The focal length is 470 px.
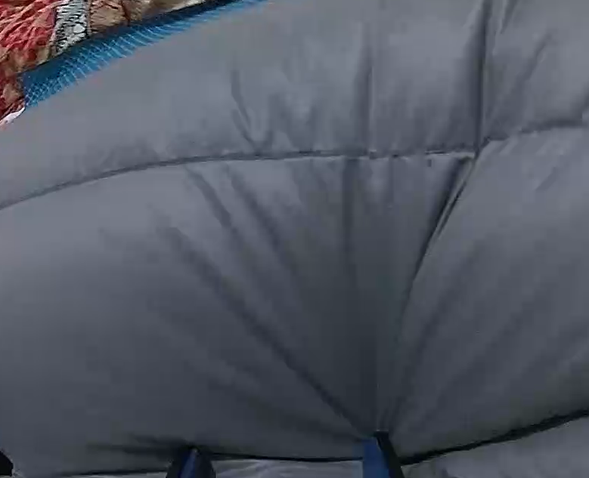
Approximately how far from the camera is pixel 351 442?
0.342ft

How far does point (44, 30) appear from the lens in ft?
2.311

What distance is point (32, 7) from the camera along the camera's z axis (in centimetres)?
76.3

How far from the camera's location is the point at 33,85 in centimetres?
73.8

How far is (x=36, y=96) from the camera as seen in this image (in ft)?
2.415
